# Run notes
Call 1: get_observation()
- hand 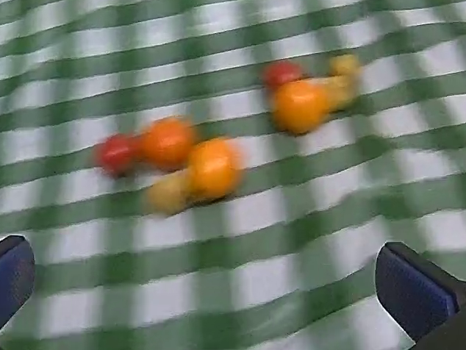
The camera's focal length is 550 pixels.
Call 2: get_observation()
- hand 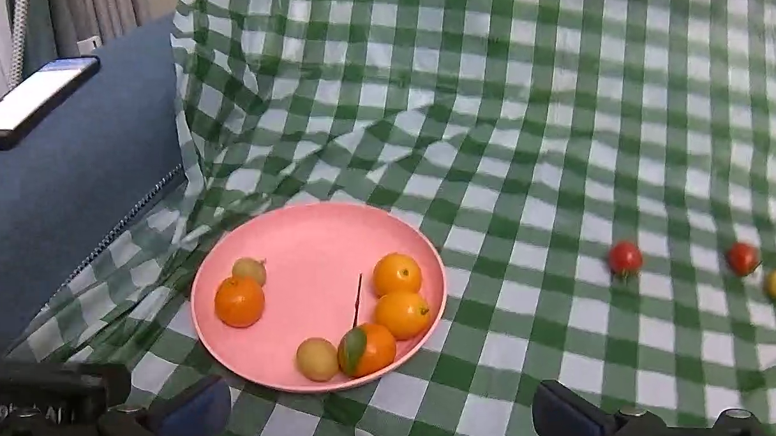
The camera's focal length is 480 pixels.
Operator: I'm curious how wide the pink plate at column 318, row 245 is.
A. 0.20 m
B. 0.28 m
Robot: A
